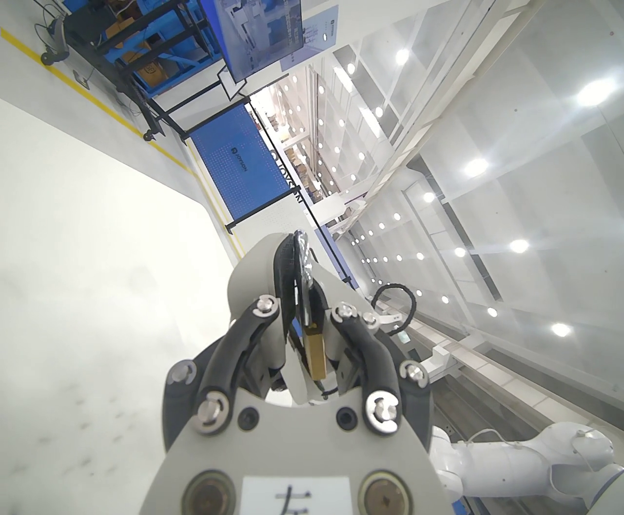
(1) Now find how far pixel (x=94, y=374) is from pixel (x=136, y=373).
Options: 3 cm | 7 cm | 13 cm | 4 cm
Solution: 4 cm
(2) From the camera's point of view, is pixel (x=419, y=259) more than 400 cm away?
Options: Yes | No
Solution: Yes
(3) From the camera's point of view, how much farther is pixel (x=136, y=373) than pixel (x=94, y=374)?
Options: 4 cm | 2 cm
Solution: 4 cm
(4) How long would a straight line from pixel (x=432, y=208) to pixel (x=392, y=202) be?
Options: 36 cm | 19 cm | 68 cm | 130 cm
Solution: 130 cm
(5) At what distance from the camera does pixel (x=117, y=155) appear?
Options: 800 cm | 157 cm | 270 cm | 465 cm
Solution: 157 cm
